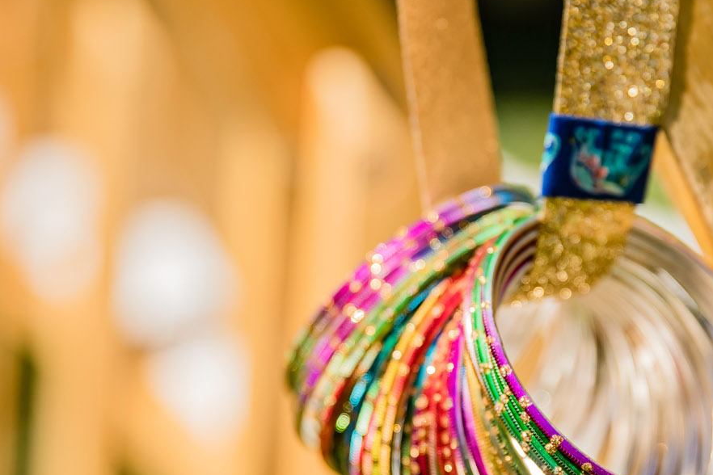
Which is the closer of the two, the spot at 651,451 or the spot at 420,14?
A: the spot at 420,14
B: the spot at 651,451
A
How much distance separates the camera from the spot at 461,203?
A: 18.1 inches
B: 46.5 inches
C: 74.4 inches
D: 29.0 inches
A
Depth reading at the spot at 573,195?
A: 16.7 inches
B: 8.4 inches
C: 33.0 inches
A
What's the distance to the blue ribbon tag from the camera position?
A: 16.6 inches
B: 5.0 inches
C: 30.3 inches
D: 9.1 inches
A
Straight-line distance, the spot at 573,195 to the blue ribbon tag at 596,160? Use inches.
0.4 inches
